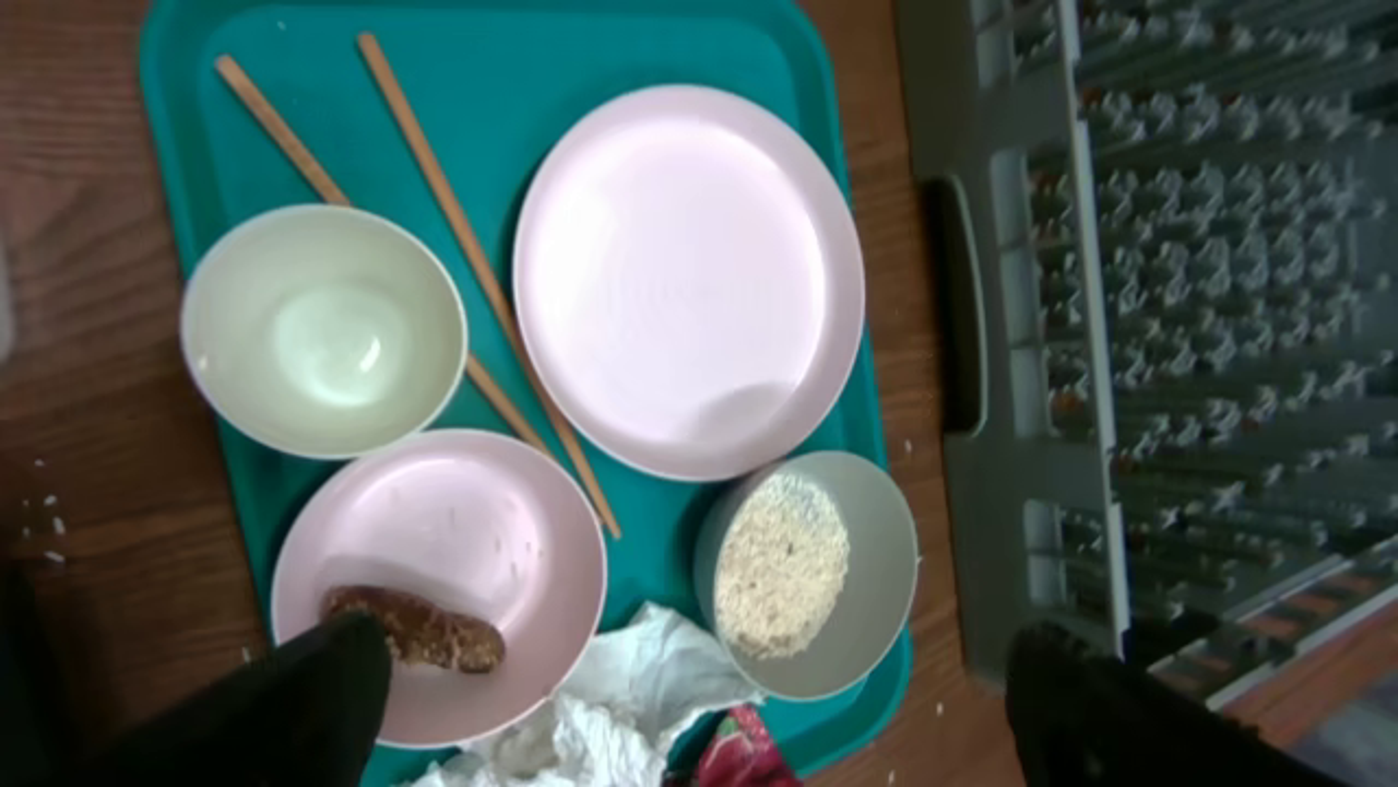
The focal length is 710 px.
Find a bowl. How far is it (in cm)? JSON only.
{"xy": [322, 315], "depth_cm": 26.7}
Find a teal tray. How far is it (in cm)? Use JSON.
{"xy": [512, 64], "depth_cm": 31.6}
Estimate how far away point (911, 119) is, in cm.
41.7
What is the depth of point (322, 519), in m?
0.26
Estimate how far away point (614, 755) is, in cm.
29.5
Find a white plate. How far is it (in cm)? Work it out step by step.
Location: (691, 263)
Endpoints: (689, 86), (689, 479)
Span in the image = 479 − 86 = 393 px
True span ≈ 18.6 cm
Distance from the camera = focal length × true span / span in the image = 710 × 18.6 / 393 = 33.6 cm
